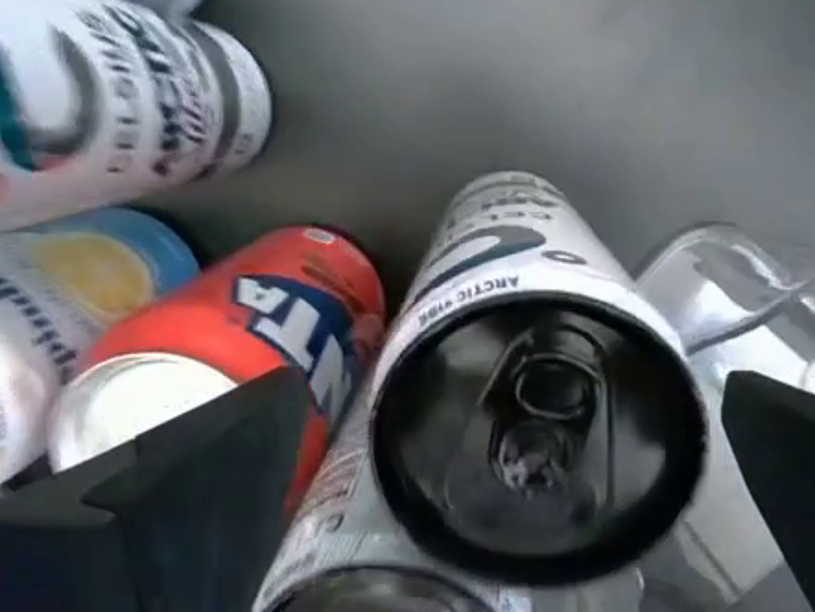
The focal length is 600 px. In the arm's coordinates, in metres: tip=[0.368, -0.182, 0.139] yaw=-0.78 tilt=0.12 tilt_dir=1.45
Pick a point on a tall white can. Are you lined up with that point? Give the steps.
Tall white can: pixel (513, 408)
Going straight down, the gripper lands at: (515, 384)
Offset right in the picture: about 0.000 m
Offset up in the picture: about 0.000 m
Picture right, in the arm's axes = (cos(yaw), sin(yaw)) = (cos(-0.78), sin(-0.78)) = (0.711, -0.703)
Picture up, in the arm's axes = (-sin(yaw), cos(yaw)) = (0.703, 0.711)
Move = offset right * picture right + offset up * picture up = 0.000 * (0.711, -0.703) + 0.000 * (0.703, 0.711) = (0.000, 0.000) m
Goal = tip + move = (0.368, -0.182) + (0.000, 0.000) = (0.368, -0.182) m
Length of the move = sqrt(0.000^2 + 0.000^2) = 0.000 m
Lined up (within 0.02 m)? 0.000 < 0.02, so yes
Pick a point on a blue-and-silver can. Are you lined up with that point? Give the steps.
Blue-and-silver can: pixel (45, 290)
Going straight down, the gripper lands at: (515, 384)
Offset right in the picture: about -0.132 m
Offset up in the picture: about 0.000 m
Picture right, in the arm's axes = (cos(yaw), sin(yaw)) = (cos(-0.78), sin(-0.78)) = (0.711, -0.703)
Picture up, in the arm's axes = (-sin(yaw), cos(yaw)) = (0.703, 0.711)
Move = offset right * picture right + offset up * picture up = -0.132 * (0.711, -0.703) + 0.000 * (0.703, 0.711) = (-0.094, 0.093) m
Goal = tip + move = (0.368, -0.182) + (-0.094, 0.093) = (0.274, -0.089) m
Length of the move = sqrt((-0.094)^2 + 0.093^2) = 0.132 m
Lined up (within 0.02 m)? 0.132 >= 0.02, so no
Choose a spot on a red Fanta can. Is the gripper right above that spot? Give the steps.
Red Fanta can: pixel (268, 325)
Going straight down, the gripper lands at: (515, 384)
Offset right in the picture: about -0.064 m
Offset up in the picture: about -0.006 m, after correcting for the viewing angle (in raw pixels, the point is above the landing spot)
Picture right, in the arm's axes = (cos(yaw), sin(yaw)) = (cos(-0.78), sin(-0.78)) = (0.711, -0.703)
Picture up, in the arm's axes = (-sin(yaw), cos(yaw)) = (0.703, 0.711)
Move = offset right * picture right + offset up * picture up = -0.064 * (0.711, -0.703) + (-0.006) * (0.703, 0.711) = (-0.050, 0.041) m
Goal = tip + move = (0.368, -0.182) + (-0.050, 0.041) = (0.318, -0.141) m
Length of the move = sqrt((-0.050)^2 + 0.041^2) = 0.065 m
Lined up (within 0.02 m)? 0.065 >= 0.02, so no
